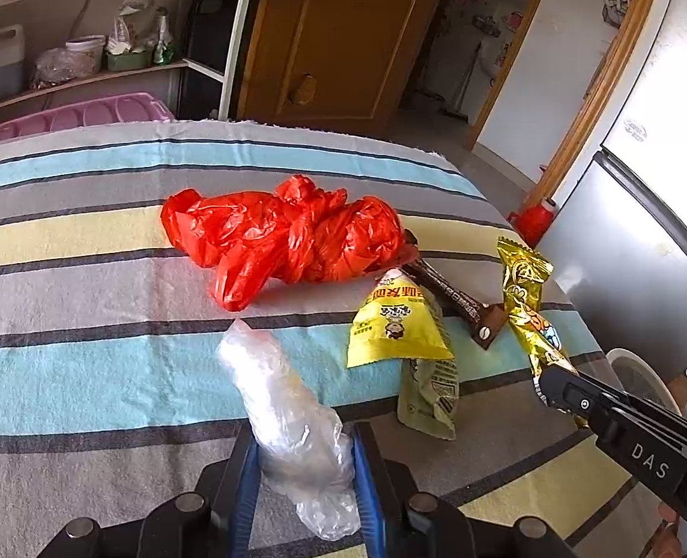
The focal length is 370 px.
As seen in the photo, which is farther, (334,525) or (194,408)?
(194,408)

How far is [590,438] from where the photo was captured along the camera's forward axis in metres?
0.186

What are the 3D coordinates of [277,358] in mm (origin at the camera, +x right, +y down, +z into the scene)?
(-20, 25, 112)

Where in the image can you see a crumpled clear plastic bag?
(283, 415)

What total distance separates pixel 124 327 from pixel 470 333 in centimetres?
19.1

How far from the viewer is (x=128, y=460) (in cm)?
10.5

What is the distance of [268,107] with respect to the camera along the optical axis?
114.8 cm

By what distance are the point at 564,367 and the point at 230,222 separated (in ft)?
0.641

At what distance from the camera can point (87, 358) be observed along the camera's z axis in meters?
0.128

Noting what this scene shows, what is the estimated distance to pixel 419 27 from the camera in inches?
50.76

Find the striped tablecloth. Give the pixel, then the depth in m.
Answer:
(12, 307), 0.129 m

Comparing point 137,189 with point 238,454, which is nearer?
point 238,454

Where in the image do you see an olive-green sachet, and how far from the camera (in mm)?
(430, 403), 158 mm

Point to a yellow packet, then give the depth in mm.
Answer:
(391, 325), 168 mm

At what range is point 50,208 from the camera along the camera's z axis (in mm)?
186

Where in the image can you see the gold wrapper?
[523, 283]

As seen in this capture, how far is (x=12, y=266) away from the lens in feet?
0.476

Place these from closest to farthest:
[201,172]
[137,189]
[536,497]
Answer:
[536,497]
[137,189]
[201,172]

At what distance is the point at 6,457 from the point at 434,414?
188mm

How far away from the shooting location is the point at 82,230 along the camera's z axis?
0.593ft

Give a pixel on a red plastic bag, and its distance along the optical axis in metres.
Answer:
(289, 235), 0.167 metres

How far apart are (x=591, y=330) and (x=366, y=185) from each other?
2.395 feet

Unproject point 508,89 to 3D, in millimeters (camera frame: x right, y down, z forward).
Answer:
(1152, -1349, 2141)
